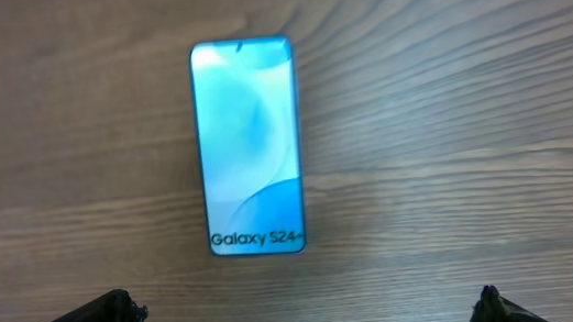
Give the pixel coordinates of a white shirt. White shirt not visible.
